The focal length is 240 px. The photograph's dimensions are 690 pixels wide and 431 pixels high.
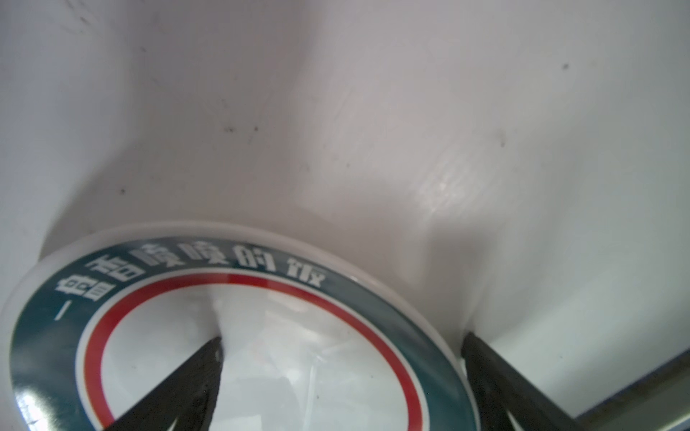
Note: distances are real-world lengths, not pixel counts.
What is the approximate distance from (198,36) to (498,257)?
4.10 inches

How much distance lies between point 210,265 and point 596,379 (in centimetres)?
15.2

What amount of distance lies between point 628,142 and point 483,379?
0.08 meters

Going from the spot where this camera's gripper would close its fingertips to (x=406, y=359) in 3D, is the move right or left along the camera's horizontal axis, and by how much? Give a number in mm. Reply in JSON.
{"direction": "right", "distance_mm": 24}

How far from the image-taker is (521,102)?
0.203ft

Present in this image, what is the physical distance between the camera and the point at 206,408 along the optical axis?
8.3 cm

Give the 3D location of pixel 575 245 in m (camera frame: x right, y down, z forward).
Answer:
(0.073, 0.010, 0.076)

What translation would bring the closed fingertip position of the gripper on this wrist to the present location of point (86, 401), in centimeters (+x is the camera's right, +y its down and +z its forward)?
(-10.5, 2.3, 0.5)

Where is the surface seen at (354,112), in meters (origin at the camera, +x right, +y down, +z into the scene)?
(0.003, -0.025, 0.065)

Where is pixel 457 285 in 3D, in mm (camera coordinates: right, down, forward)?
(39, 24, 83)

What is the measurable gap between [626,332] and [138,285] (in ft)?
0.56

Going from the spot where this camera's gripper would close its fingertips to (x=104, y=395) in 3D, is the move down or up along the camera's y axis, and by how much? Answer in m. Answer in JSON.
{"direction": "down", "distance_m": 0.021}

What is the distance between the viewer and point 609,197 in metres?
0.07

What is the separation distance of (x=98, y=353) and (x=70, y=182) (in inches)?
2.38

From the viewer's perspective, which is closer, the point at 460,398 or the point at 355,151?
the point at 355,151

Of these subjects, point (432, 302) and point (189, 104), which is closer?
point (189, 104)

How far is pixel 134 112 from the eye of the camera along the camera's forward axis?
0.07m

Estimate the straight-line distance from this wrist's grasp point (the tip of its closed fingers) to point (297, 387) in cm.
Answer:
2.6

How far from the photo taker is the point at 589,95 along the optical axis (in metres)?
0.06

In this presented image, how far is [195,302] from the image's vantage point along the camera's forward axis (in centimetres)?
8.3

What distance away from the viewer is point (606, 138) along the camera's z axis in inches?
2.52

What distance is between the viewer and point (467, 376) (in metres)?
0.09

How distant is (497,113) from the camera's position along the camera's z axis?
0.207 ft

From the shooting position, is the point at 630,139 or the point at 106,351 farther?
the point at 106,351
